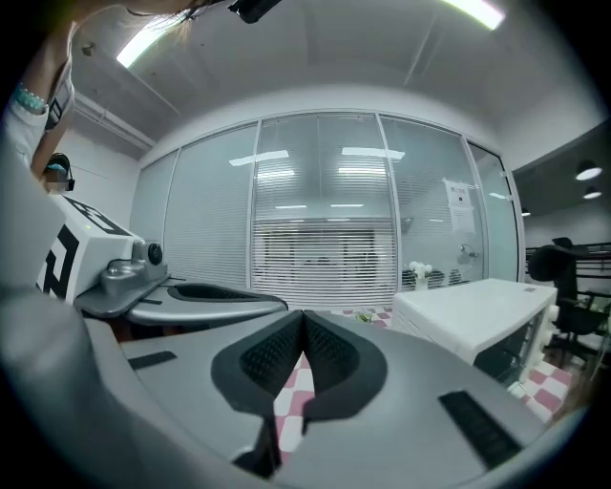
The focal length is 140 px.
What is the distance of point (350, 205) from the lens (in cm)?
94.5

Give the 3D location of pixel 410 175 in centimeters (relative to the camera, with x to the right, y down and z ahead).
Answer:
(78.4, -50.1, 90.5)

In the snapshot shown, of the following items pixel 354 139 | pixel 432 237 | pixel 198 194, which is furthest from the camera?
pixel 198 194

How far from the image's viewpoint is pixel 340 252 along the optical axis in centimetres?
93.0

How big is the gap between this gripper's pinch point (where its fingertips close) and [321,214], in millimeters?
894

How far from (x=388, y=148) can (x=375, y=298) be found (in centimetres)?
113.1

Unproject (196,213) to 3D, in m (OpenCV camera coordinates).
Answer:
(-0.990, -0.245, 1.087)

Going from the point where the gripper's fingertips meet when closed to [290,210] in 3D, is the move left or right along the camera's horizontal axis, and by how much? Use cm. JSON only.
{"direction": "left", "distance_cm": 10.8}

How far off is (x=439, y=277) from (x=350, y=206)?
0.859 m

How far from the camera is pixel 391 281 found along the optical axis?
875 mm

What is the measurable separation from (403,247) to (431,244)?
0.803 ft

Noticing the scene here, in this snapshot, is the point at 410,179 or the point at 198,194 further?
the point at 198,194

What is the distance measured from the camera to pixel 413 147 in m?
0.917

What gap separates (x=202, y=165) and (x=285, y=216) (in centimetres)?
103.8

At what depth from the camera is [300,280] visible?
94.5cm

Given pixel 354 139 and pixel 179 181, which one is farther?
pixel 179 181

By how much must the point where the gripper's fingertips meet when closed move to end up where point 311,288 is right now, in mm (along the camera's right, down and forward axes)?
(37, 267, 824)

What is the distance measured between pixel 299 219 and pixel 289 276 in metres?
0.397

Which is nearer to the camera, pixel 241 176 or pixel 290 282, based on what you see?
pixel 290 282

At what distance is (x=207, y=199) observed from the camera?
1083mm

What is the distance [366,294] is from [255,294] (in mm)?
944

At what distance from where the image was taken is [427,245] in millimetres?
859

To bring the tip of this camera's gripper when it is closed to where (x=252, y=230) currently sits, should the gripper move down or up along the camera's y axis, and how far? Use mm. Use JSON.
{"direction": "up", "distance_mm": 128}

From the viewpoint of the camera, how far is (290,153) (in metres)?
1.026

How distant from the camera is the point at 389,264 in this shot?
34.94 inches

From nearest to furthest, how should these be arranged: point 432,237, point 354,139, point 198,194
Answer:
point 432,237 → point 354,139 → point 198,194

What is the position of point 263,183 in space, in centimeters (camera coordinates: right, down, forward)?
(-32.9, -43.5, 103.0)
